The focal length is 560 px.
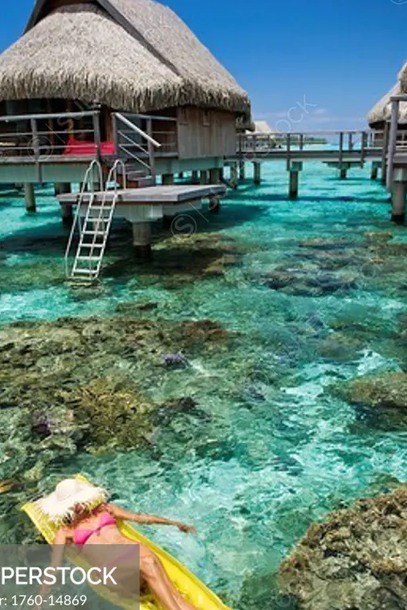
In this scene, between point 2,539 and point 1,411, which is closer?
point 2,539

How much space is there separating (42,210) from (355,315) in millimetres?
21422

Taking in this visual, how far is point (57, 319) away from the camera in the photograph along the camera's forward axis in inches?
416

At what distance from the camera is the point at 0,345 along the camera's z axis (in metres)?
9.26

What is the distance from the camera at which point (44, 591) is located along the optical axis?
3698 millimetres

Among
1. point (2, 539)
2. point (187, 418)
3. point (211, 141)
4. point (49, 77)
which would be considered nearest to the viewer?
point (2, 539)

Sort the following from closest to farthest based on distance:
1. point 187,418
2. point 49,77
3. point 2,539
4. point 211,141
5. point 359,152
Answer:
1. point 2,539
2. point 187,418
3. point 49,77
4. point 211,141
5. point 359,152

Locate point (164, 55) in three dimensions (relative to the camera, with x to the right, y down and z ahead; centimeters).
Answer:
(-121, -760, 1744)

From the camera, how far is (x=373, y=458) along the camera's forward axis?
236 inches

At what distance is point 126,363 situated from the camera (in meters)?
8.42

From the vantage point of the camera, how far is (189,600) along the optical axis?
148 inches

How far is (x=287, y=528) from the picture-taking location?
500 centimetres

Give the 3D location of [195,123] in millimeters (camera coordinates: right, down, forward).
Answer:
(-284, -6135, 19260)

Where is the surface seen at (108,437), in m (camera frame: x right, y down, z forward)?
(-1.10, 1.53, 6.42)

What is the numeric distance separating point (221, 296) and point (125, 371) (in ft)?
14.1

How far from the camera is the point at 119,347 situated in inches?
357

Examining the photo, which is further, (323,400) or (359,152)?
(359,152)

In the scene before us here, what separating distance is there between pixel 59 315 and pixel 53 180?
5247mm

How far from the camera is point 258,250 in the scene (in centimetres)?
1695

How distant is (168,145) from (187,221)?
5124 mm

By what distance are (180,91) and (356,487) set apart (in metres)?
14.0

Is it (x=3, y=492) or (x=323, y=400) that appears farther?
(x=323, y=400)

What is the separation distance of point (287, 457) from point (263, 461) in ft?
0.89
